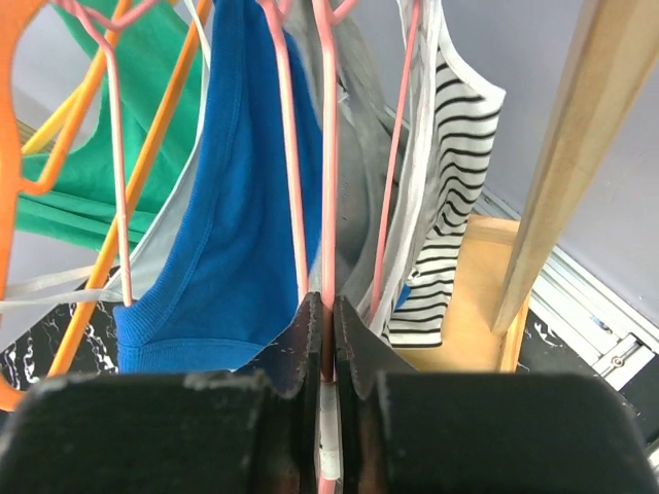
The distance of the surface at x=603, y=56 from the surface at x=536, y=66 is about 0.351 metres.
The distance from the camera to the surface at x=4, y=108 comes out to 0.213 metres.
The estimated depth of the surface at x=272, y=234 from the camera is 0.311 metres.
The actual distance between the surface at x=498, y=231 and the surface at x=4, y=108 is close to 0.504 metres.
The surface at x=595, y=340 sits 0.498 metres from the camera.
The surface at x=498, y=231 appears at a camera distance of 0.526 metres.
